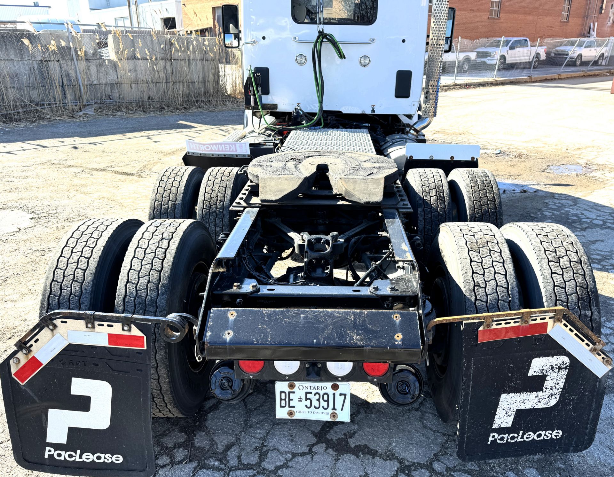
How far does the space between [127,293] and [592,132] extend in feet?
40.7

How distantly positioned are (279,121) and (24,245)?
10.9ft

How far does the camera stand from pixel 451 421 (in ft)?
8.00

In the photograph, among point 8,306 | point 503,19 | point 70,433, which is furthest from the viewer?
point 503,19

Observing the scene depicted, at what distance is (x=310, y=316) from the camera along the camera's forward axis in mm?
2160

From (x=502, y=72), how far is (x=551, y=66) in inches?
269

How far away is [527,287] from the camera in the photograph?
8.12 feet

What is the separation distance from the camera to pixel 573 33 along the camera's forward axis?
3319 centimetres

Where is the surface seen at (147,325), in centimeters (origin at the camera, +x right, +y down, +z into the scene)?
(-67, 37, 197)

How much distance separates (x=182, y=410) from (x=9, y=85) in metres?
12.5

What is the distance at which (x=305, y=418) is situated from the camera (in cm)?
236

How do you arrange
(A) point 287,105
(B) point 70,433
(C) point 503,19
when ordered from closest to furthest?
(B) point 70,433 → (A) point 287,105 → (C) point 503,19

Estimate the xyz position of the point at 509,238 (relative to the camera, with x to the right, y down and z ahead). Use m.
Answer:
(1.19, 0.00, 2.76)

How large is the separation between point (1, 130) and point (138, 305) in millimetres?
11270

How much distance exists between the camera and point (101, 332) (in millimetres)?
2006

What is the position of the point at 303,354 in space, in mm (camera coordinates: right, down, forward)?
(-18, 513, 2084)

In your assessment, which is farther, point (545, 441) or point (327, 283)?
point (327, 283)

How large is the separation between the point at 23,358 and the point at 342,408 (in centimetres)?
144

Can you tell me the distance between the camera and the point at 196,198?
4.38 metres

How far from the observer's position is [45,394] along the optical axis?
83.1 inches

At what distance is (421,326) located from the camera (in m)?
2.18

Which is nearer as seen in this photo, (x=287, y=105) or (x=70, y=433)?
(x=70, y=433)

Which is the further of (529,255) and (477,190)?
(477,190)
